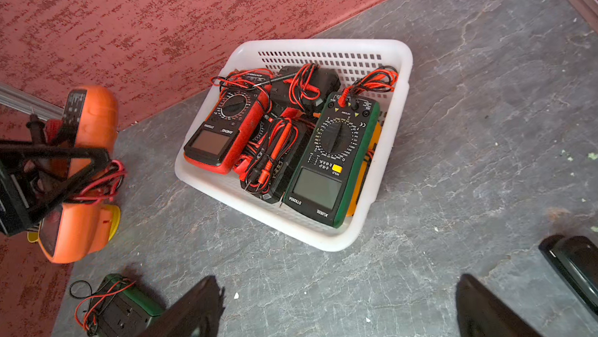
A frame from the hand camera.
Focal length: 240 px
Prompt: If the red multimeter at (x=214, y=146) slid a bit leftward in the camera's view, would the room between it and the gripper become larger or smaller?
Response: larger

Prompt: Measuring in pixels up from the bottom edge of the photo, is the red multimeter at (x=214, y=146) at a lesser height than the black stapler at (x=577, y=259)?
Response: no

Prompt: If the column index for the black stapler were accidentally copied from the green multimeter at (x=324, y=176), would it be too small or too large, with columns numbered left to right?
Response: too small

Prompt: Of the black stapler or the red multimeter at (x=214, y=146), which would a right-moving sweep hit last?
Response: the black stapler

